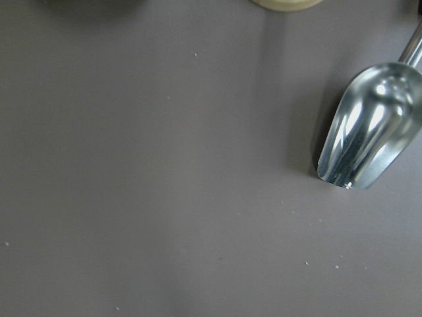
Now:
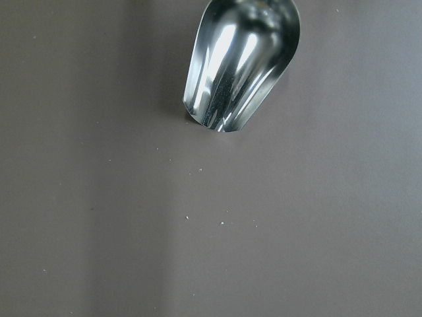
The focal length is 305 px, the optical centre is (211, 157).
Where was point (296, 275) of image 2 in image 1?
[395, 308]
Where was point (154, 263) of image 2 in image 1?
[275, 305]
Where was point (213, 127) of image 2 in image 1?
[335, 184]
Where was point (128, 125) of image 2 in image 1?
[256, 180]
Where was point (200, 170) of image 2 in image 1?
[319, 220]
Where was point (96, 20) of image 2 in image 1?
[229, 81]
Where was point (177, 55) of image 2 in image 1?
[303, 115]
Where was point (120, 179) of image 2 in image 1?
[247, 230]
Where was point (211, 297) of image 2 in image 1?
out of view
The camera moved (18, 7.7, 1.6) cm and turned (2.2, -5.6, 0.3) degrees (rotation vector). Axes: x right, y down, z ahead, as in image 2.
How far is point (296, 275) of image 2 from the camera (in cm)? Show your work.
Same point in image 1: (395, 308)
Lens distortion: small
Corrected for the turn = (395, 308) rotated by (-2.2, 5.6, -0.3) degrees = (444, 333)
Shift in x = 444 - 296 = 148 px
Pixels from centre = 444 - 211 = 233 px
Depth = (focal length × move right - pixels from centre × move ahead) / shift = (305 × 18 - 233 × 1.6) / 148 = (5490 - 372.8) / 148 = 5117.2 / 148 = 34.6 cm
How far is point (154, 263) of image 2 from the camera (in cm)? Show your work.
Same point in image 1: (275, 305)
Lens distortion: small
Corrected for the turn = (275, 305) rotated by (-2.2, 5.6, -0.3) degrees = (309, 323)
Shift in x = 309 - 154 = 155 px
Pixels from centre = 309 - 211 = 98 px
Depth = (focal length × move right - pixels from centre × move ahead) / shift = (305 × 18 - 98 × 1.6) / 155 = (5490 - 156.8) / 155 = 5333.2 / 155 = 34.4 cm
